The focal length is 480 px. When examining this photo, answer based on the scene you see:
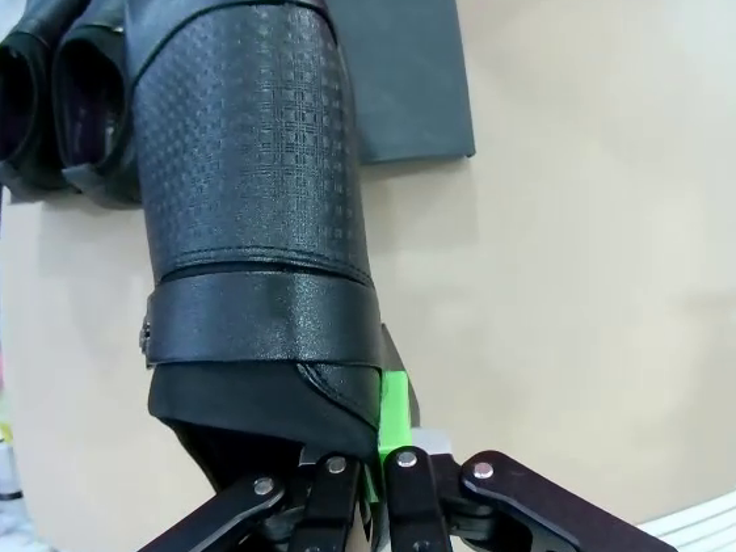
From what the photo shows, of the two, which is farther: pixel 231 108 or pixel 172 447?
pixel 172 447

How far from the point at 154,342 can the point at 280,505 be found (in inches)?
1.95

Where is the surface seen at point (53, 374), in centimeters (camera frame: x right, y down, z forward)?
(-33.4, 10.5, 42.3)

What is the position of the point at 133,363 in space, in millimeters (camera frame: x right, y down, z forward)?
(-227, 85, 418)

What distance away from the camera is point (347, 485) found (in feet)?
0.323

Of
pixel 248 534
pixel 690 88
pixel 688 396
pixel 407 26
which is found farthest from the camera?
pixel 690 88

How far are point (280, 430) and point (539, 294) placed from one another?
1.127 ft

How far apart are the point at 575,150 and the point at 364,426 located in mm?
395

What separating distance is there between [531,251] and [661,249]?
13.6cm

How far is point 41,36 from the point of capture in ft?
0.903

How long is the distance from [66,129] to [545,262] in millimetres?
397

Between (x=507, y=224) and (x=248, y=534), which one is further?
(x=507, y=224)

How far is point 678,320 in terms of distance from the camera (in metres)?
0.388

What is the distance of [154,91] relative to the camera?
11.8cm

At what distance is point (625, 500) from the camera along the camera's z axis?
1.223 ft

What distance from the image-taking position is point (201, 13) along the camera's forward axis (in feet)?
0.368

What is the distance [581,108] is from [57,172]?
1.547ft

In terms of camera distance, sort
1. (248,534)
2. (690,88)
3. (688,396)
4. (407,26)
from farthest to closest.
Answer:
(690,88) > (688,396) > (407,26) > (248,534)

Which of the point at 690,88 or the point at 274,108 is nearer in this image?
the point at 274,108

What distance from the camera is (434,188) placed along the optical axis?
418 millimetres

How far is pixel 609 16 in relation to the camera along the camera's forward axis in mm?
427

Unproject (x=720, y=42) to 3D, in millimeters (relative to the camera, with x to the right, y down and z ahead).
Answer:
(431, -284, 416)

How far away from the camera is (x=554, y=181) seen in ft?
1.350
